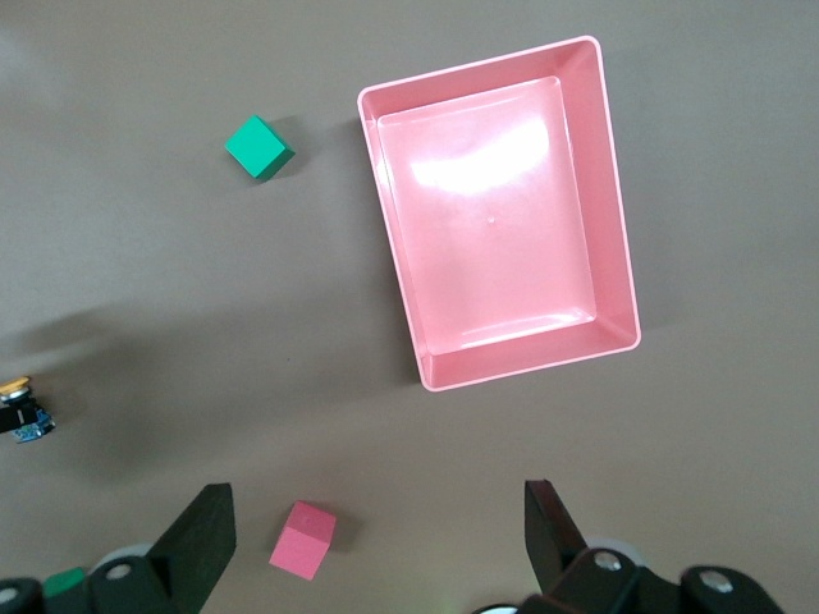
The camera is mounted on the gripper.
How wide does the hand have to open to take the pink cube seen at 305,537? Roughly 0.060 meters
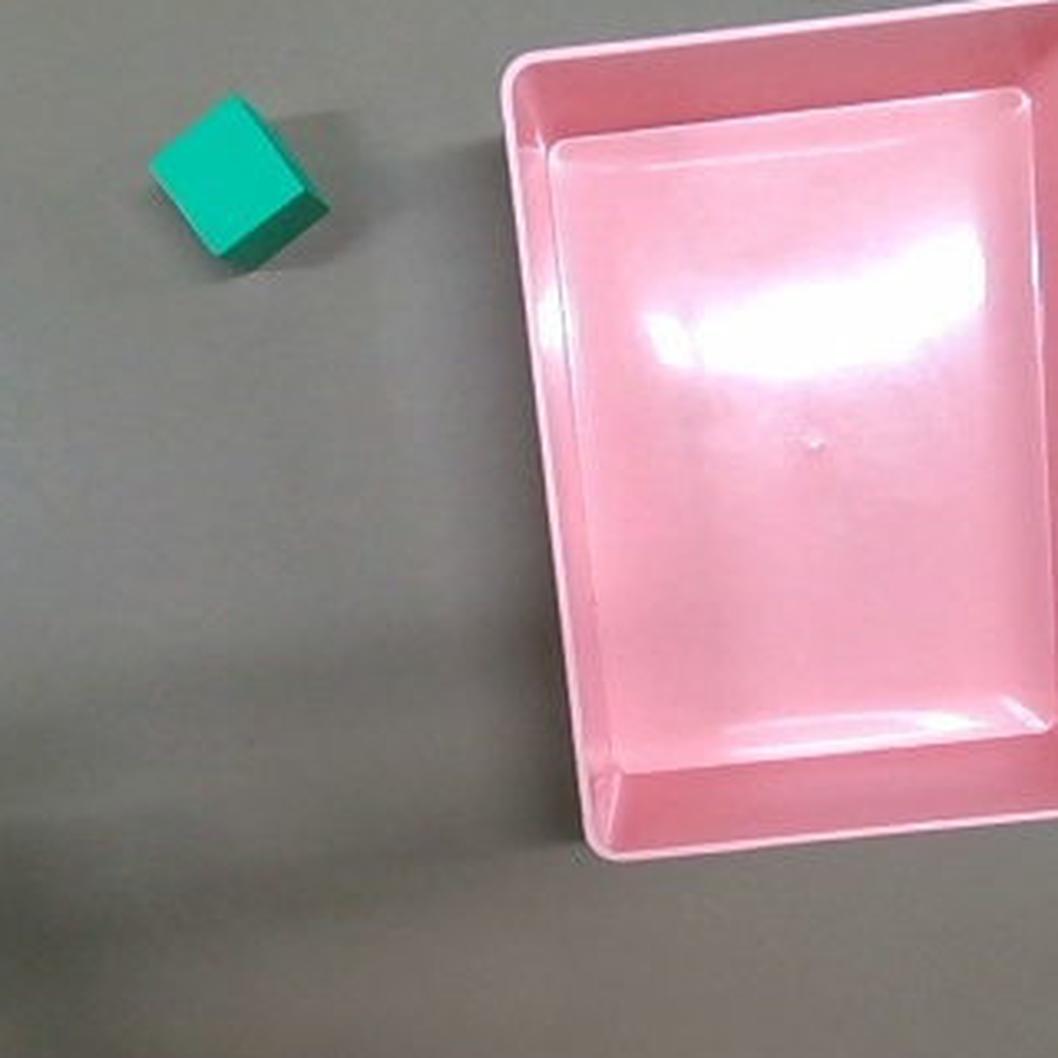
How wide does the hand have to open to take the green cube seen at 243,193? Roughly 0.049 meters
